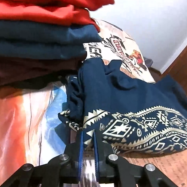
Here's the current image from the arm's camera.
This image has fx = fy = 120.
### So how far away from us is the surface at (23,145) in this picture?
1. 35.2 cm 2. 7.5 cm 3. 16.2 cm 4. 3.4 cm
3

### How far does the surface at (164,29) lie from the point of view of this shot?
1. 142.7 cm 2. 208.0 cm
1

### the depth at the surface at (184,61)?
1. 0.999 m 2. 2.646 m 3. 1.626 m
3

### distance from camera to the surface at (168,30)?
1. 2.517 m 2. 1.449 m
2

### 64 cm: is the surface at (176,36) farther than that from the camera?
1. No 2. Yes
2

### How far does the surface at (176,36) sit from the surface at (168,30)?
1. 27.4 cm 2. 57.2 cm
1

